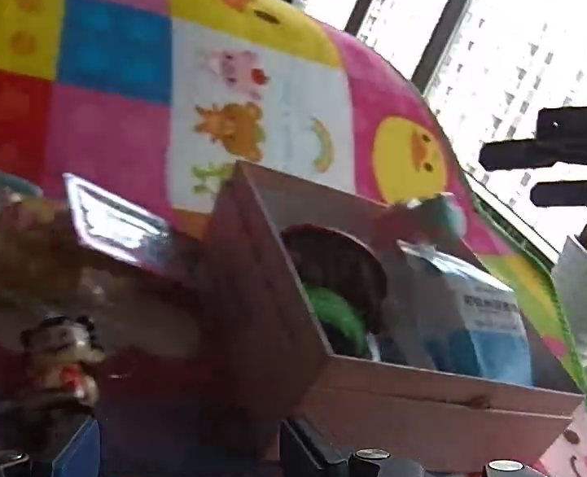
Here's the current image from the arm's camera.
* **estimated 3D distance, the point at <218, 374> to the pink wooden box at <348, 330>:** 2.9 inches
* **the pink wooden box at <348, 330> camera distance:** 12.7 inches
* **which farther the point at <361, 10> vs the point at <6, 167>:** the point at <361, 10>
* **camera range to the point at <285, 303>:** 11.3 inches
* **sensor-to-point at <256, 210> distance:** 13.4 inches
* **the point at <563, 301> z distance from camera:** 63.2 inches
